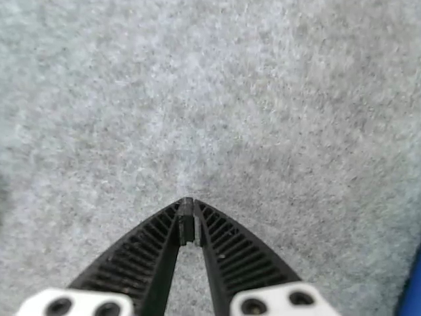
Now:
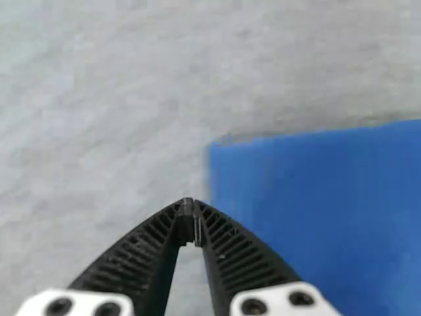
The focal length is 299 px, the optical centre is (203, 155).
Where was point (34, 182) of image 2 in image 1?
[231, 115]
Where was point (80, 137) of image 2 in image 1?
[305, 81]
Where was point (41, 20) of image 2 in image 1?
out of view
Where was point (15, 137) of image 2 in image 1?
[231, 48]
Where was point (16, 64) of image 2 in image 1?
out of view
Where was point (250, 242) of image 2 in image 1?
on the gripper
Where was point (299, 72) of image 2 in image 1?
out of view
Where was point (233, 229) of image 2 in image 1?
on the gripper
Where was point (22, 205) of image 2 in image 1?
[207, 137]
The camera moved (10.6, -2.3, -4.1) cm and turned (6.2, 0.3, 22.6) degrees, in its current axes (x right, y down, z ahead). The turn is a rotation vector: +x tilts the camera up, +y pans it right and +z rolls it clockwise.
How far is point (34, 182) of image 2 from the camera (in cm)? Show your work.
Match in image 1: (231, 115)
Lens distortion: small
Corrected for the turn = (231, 115) rotated by (-6.2, -0.3, -22.6) degrees = (218, 139)
Shift in x = 218 − 34 = 184 px
Pixels from centre = 218 − 203 = 15 px
Depth = (focal length × move right − pixels from centre × move ahead) / shift = (299 × 10.6 − 15 × (-4.1)) / 184 = (3169.4 − (-61.5)) / 184 = 3230.9 / 184 = 17.6 cm
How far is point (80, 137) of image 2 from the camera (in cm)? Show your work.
Match in image 1: (305, 81)
Lens distortion: small
Corrected for the turn = (305, 81) rotated by (-6.2, -0.3, -22.6) degrees = (272, 82)
Shift in x = 272 − 80 = 192 px
Pixels from centre = 272 − 203 = 69 px
Depth = (focal length × move right − pixels from centre × move ahead) / shift = (299 × 10.6 − 69 × (-4.1)) / 192 = (3169.4 − (-282.9)) / 192 = 3452.3 / 192 = 18.0 cm
